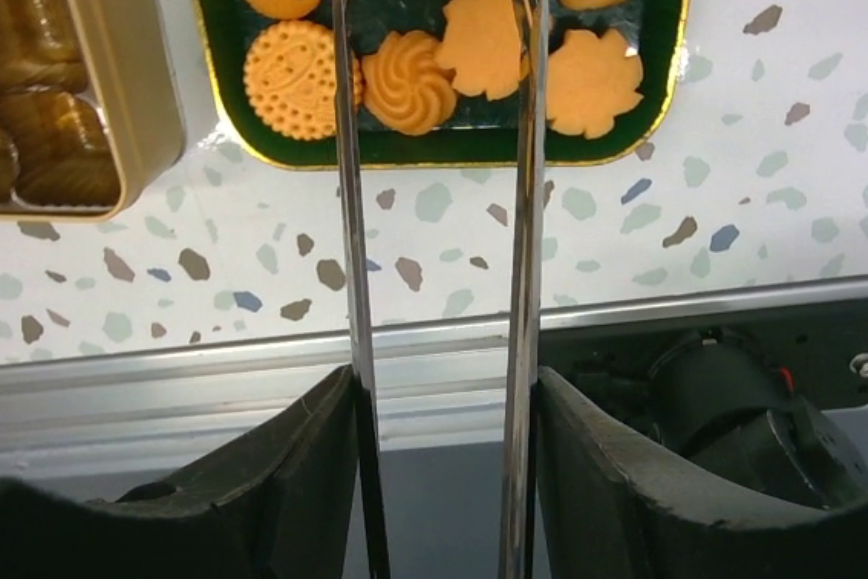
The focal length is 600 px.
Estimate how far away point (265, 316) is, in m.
0.326
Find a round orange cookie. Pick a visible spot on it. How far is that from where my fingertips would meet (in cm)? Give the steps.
Where the fingertips would meet: pixel (445, 382), depth ≈ 14.9 cm
Round orange cookie: pixel (411, 94), depth ≈ 24.3 cm
Forward = object depth - fingertip depth = 24.3 - 14.9 = 9.4 cm
Right of the fingertips ≈ -1.5 cm
Down from the fingertips ≈ -10.5 cm
Distance = sqrt(forward^2 + right^2 + down^2) = sqrt(9.4^2 + (-1.5)^2 + (-10.5)^2) = 14.2 cm
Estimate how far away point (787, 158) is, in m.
0.273
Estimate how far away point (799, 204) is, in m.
0.286
